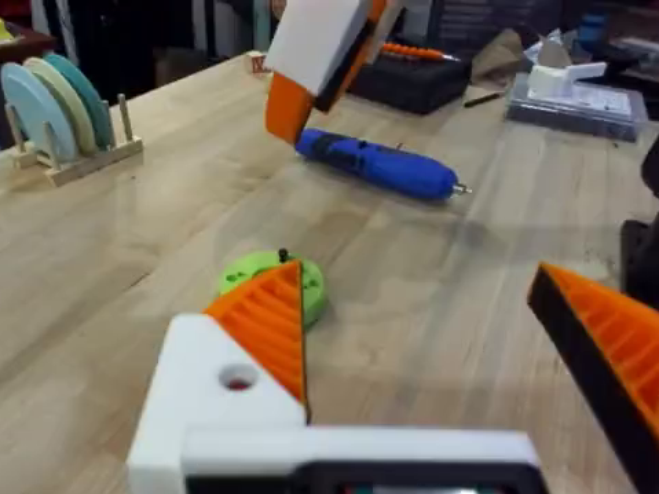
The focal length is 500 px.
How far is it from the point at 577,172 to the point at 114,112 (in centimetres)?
65.4

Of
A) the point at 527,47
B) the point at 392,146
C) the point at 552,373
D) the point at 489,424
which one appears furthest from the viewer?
the point at 527,47

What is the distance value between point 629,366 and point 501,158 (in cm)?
60.7

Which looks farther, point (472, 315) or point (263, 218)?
point (263, 218)

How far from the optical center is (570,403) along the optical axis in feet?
1.188

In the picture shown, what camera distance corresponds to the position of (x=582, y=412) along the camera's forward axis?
357 mm

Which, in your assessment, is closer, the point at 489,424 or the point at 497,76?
the point at 489,424

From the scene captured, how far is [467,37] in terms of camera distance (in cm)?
182.3

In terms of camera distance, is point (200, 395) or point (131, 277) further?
point (131, 277)

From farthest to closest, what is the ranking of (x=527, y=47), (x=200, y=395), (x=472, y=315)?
(x=527, y=47) > (x=472, y=315) > (x=200, y=395)

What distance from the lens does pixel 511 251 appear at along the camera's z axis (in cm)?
51.6

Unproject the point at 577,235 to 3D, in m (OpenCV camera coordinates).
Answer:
(0.263, -0.012, 0.548)

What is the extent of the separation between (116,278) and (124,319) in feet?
0.180

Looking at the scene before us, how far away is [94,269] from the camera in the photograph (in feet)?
1.430

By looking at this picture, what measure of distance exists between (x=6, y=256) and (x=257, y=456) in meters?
0.450

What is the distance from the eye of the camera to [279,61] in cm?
26.8

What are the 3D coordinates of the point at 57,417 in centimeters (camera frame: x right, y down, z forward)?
(-17.6, 11.0, 31.4)

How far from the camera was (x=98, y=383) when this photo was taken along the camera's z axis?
33.8 cm

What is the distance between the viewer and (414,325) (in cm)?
41.4

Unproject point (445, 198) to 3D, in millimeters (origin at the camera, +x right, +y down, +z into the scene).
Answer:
(127, -53, 564)

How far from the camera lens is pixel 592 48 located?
156.7cm

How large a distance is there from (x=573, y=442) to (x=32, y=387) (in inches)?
14.33

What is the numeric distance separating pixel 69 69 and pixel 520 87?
671 mm
